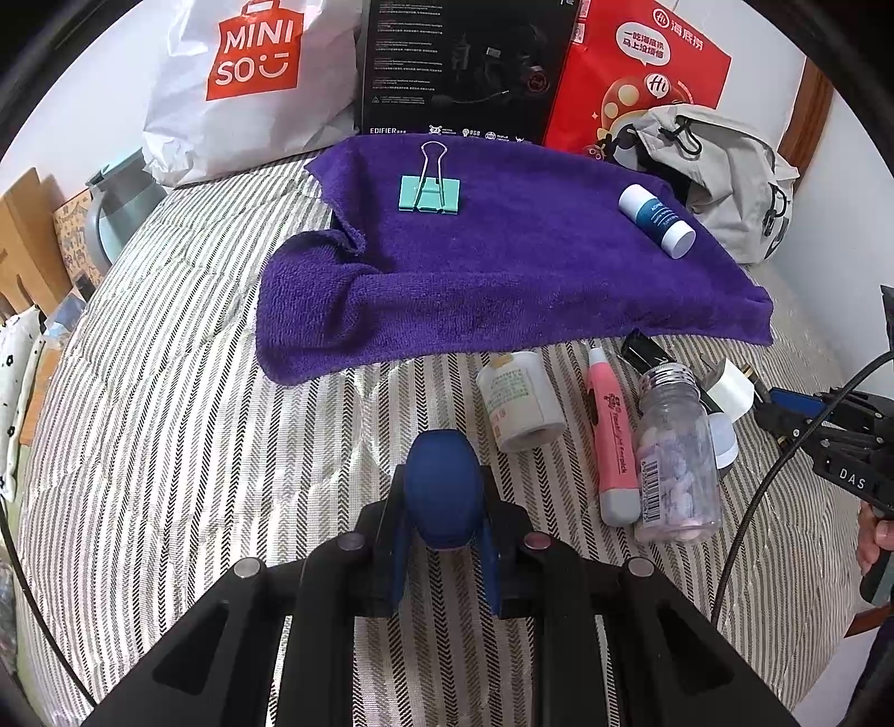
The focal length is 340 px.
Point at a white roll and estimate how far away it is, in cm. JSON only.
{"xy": [526, 415], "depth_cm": 11.8}
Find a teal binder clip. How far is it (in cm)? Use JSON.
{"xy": [423, 193], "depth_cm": 21.2}
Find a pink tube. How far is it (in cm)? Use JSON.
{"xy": [616, 463], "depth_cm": 12.7}
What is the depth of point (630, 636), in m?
0.046
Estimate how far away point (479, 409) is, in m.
0.147
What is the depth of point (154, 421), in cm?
12.3
